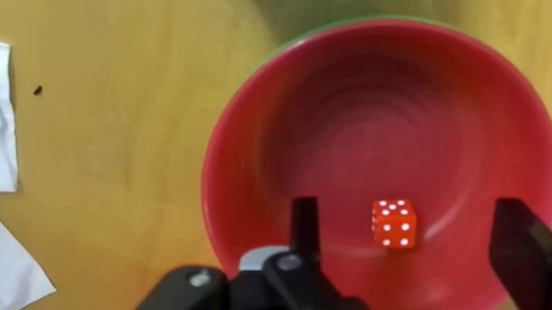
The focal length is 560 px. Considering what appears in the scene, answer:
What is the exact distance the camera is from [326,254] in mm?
240

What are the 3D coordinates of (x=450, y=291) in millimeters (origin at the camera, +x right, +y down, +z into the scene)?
(67, 52, 213)

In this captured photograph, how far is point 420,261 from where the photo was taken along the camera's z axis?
23.2 cm

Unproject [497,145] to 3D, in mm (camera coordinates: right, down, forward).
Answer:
(84, -3, 210)

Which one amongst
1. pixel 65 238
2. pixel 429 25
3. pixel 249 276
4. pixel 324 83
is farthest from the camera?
pixel 65 238

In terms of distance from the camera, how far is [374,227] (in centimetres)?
22.9

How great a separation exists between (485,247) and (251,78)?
0.113m

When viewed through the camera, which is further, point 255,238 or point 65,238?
point 65,238

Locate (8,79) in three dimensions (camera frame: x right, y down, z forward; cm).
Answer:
(-10.7, -3.0, 23.2)

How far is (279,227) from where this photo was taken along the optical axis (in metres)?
0.236

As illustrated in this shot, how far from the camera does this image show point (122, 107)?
0.769 feet

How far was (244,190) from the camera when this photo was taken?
0.219 meters

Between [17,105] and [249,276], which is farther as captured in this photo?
[17,105]

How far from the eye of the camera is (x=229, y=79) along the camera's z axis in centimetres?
22.9

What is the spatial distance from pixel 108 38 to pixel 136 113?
0.032m

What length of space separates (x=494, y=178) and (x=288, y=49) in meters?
0.102

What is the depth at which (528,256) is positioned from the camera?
13.7 centimetres

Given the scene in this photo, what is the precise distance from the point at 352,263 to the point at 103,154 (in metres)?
0.115

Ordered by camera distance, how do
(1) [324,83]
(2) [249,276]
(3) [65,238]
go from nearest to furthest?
(2) [249,276]
(1) [324,83]
(3) [65,238]

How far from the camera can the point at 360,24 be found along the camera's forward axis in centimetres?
16.8

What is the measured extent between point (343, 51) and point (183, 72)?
6.6 centimetres

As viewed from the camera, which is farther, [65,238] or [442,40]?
[65,238]

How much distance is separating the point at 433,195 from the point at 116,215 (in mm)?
138
